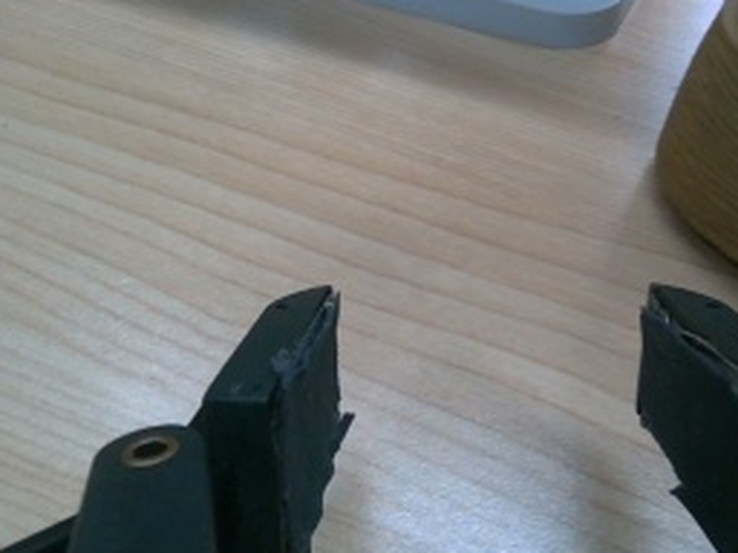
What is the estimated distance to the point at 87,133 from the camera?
0.614 ft

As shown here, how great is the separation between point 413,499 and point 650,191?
0.101 metres

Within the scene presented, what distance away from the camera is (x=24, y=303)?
150 millimetres

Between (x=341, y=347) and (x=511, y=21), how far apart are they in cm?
12.8

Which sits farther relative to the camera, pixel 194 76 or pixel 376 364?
pixel 194 76

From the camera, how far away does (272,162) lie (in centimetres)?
17.4

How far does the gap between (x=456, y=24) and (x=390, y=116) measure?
2.07 inches

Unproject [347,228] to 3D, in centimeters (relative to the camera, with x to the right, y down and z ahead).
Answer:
(-0.5, -1.2, 15.7)

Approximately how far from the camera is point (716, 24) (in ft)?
0.433

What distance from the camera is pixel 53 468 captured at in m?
0.124

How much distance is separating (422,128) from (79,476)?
12.0 centimetres

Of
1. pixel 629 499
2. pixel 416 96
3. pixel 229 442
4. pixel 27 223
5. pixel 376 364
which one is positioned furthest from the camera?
pixel 416 96

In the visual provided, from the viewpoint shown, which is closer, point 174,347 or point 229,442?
point 229,442

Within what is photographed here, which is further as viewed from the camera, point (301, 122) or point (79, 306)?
point (301, 122)

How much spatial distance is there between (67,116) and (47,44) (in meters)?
0.042

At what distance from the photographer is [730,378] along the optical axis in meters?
0.067

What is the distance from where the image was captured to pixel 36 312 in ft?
0.485

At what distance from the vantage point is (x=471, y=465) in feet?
0.382

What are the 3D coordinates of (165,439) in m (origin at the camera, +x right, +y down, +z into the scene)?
(-0.021, 0.017, 0.068)

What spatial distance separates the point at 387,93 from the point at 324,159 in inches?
1.34

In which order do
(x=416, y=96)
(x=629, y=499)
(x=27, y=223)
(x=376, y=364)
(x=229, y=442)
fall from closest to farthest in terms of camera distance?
(x=229, y=442)
(x=629, y=499)
(x=376, y=364)
(x=27, y=223)
(x=416, y=96)

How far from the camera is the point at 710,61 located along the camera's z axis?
13.0cm

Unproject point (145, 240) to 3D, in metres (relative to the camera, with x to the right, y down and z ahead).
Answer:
(-0.054, -0.009, 0.160)
